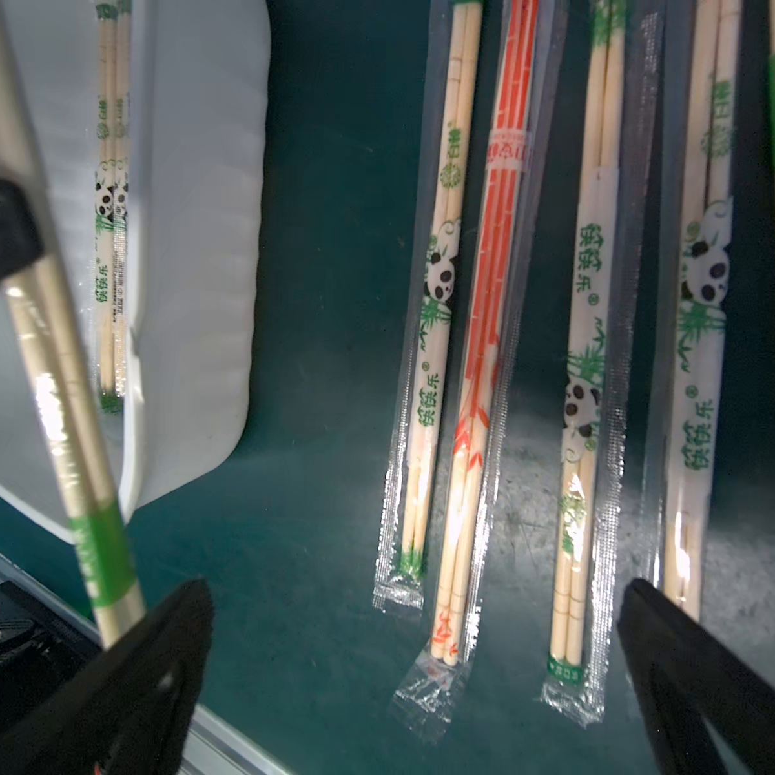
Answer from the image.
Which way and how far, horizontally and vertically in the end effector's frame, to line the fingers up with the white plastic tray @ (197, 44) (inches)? left by 2.8, up by 4.5
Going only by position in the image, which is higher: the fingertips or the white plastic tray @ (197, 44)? the white plastic tray @ (197, 44)
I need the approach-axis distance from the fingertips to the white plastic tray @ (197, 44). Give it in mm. 113
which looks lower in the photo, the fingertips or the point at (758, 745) the point at (758, 745)
